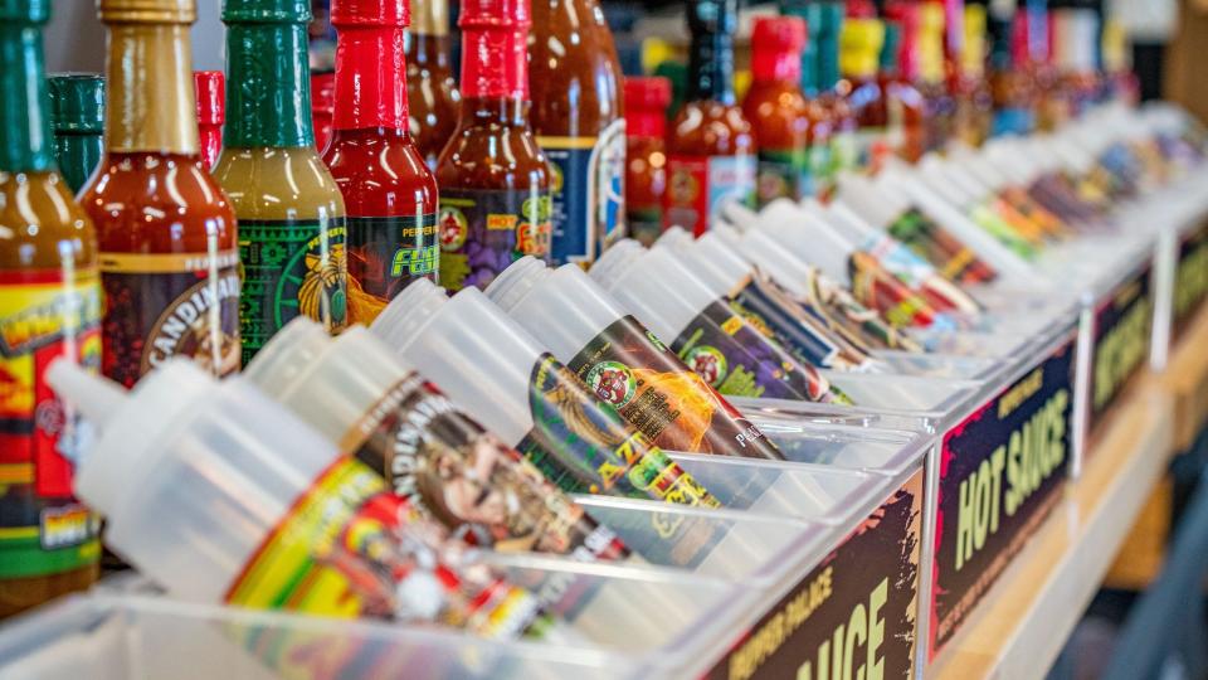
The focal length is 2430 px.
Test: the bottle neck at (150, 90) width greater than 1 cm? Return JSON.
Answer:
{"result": true}
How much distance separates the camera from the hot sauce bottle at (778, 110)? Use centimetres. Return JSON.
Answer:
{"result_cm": 171}
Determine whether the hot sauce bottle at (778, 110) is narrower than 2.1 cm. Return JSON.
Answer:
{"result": false}
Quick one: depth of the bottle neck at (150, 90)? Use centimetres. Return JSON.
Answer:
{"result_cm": 87}
